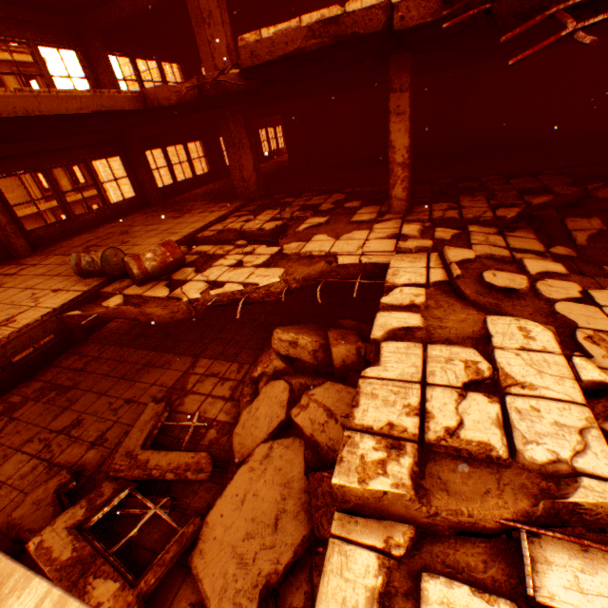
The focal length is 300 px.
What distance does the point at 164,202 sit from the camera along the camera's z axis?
40.1 feet

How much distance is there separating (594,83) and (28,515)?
59.3 ft

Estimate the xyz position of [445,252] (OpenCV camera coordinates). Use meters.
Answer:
(2.08, -0.76, 4.48)

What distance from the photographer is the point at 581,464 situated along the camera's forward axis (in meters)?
1.86

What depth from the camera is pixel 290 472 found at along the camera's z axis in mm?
4465

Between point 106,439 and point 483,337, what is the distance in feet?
23.6

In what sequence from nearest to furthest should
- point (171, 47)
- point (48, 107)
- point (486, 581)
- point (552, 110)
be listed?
point (486, 581)
point (48, 107)
point (552, 110)
point (171, 47)

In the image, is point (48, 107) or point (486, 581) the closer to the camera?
point (486, 581)

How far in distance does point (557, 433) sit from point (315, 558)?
10.1 ft

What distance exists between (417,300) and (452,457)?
1.95 meters

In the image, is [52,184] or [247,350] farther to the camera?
[52,184]

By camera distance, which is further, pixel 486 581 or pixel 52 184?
pixel 52 184

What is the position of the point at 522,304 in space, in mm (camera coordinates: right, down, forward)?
(2491, 5, 3473)

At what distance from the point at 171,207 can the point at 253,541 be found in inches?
427

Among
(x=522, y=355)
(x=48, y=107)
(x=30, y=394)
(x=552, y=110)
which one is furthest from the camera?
(x=552, y=110)

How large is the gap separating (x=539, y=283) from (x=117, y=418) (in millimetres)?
8173

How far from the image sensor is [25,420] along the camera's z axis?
7188 mm

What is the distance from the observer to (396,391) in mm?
2545

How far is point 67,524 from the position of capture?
171 inches

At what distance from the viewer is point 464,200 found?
6684 mm

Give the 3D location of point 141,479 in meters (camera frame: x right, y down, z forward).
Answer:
(-2.91, 3.13, 5.43)

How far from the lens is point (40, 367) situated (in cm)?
890

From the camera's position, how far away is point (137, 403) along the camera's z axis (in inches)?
279
